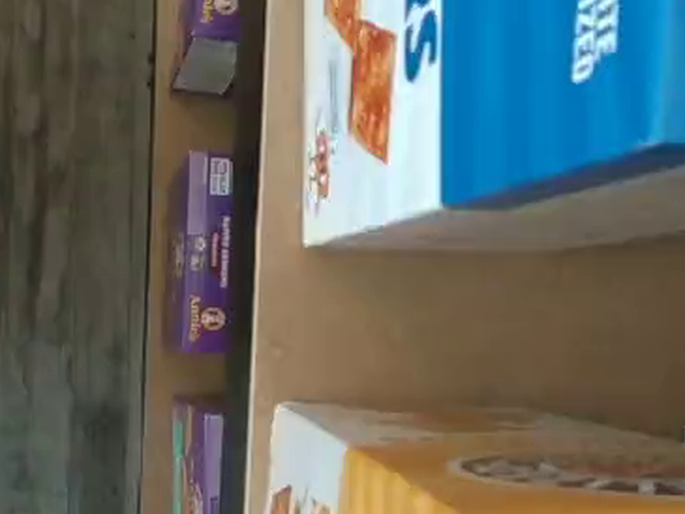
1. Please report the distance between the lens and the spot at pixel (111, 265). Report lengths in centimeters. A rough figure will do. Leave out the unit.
103
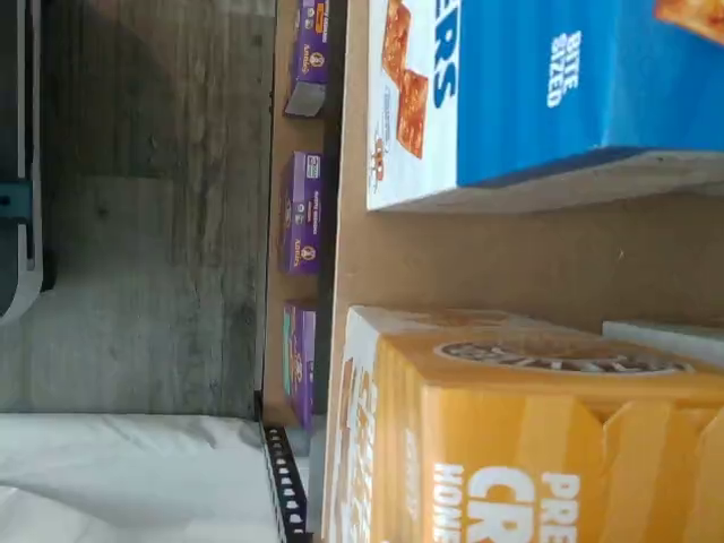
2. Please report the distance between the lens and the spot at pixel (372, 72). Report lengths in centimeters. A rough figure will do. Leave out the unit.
31
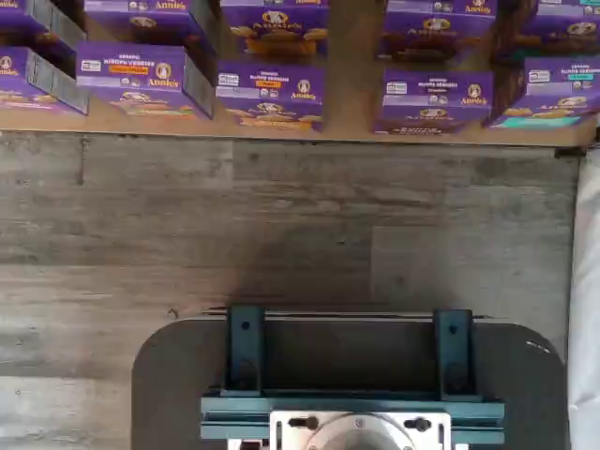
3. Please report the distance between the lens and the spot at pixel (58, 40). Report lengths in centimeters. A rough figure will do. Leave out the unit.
84
